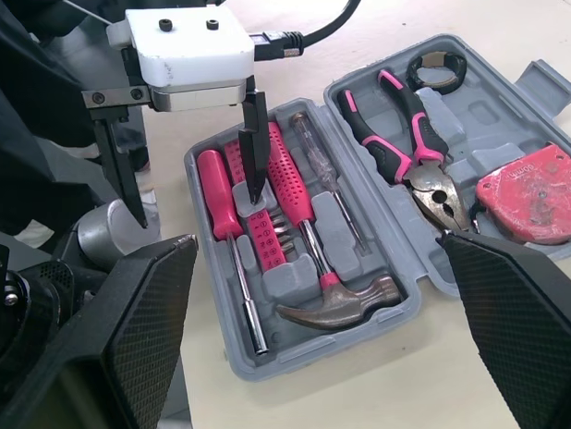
- depth from camera for the point at (541, 38)
a) 283 mm b) 622 mm c) 1364 mm
- a) 283 mm
- What's the depth of the point at (212, 388) in this frame?
a) 218 mm b) 113 mm
- a) 218 mm
- In this picture, how far from the camera is the point at (187, 364)?
a) 493 mm b) 229 mm
- b) 229 mm
- How far from the camera would you say the point at (170, 221) is?
a) 107 mm b) 295 mm c) 178 mm d) 489 mm
- b) 295 mm
- Pick the farther one: the point at (365, 120) or the point at (225, 357).
a) the point at (225, 357) b) the point at (365, 120)
- b) the point at (365, 120)
- I'd like the distance from the camera to the point at (560, 150).
a) 810 mm b) 420 mm c) 1564 mm d) 218 mm
- d) 218 mm
